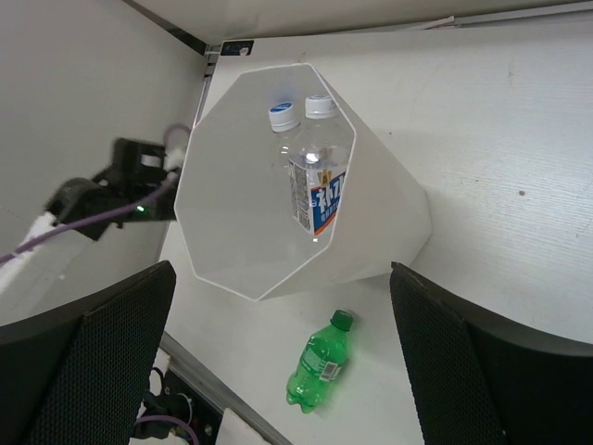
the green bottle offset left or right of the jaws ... right by 0.046 m
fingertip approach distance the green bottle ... 0.104 m
